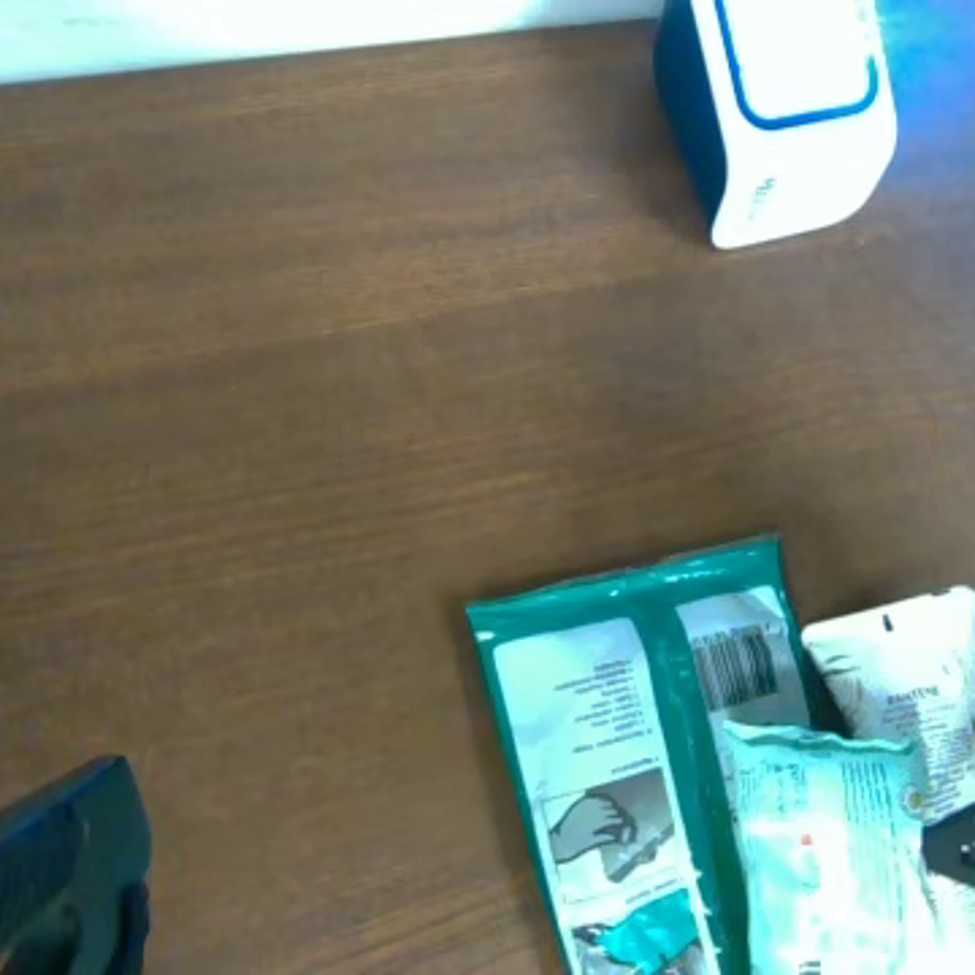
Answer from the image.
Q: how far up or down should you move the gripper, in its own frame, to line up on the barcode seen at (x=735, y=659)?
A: 16cm down.
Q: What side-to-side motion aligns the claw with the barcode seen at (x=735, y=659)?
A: 6cm right.
